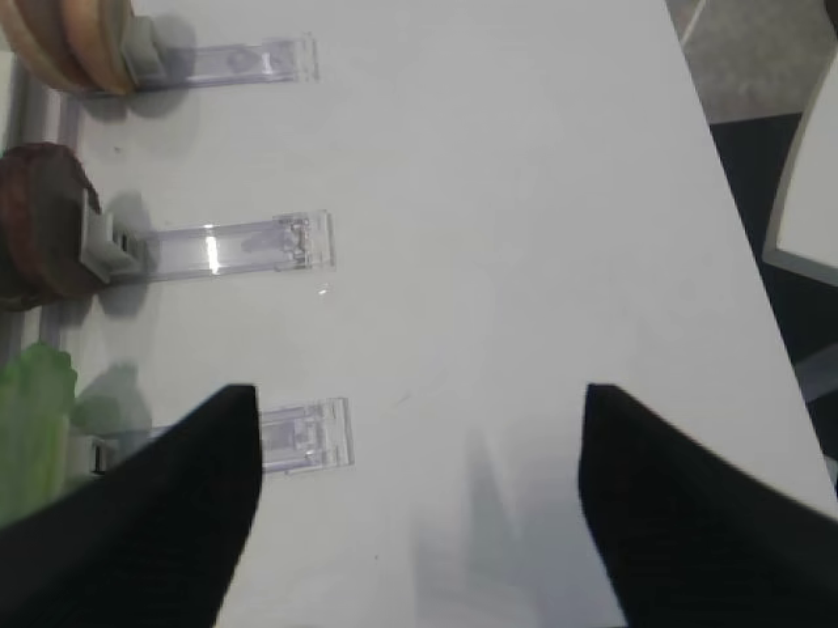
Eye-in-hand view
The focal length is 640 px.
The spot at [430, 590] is 0.0 cm above the table.
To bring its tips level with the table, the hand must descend 24.9 cm.
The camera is 37.2 cm above the table.
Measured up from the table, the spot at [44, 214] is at 7.9 cm.
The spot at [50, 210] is 7.3 cm above the table.
